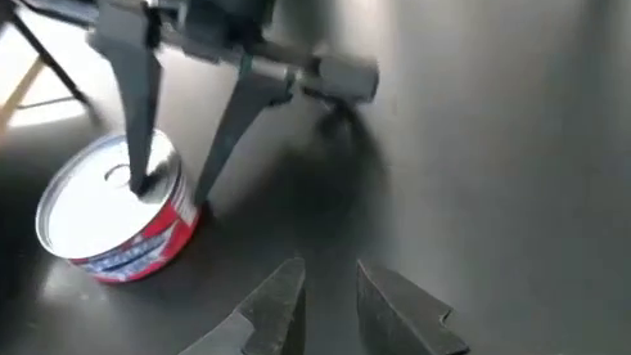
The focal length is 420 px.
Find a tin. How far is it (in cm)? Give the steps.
Location: (116, 232)
Endpoints: (44, 246), (184, 176)
Apparent span = √((184 - 44)² + (246 - 176)²) = 157 px
Actual span ≈ 8.0 cm
Distance = focal length × actual span / apparent span = 420 × 8.0 / 157 = 21.4 cm
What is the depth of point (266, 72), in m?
0.20
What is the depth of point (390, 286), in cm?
8.6
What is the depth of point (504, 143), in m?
0.21
